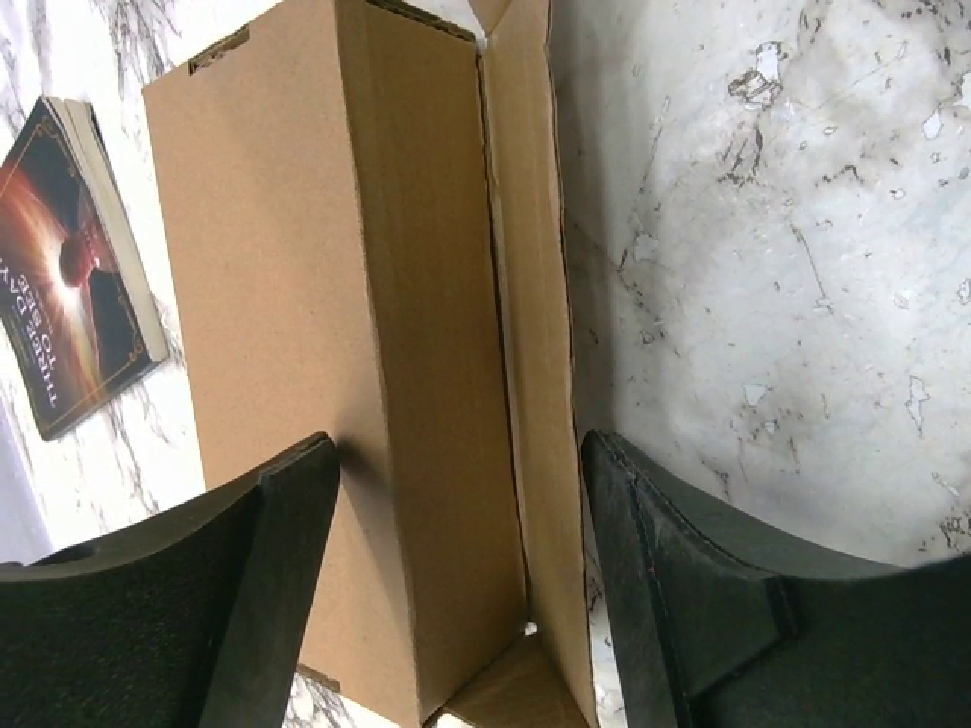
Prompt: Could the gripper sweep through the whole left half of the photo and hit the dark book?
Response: yes

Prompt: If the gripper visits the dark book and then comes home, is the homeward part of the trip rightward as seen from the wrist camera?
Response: yes

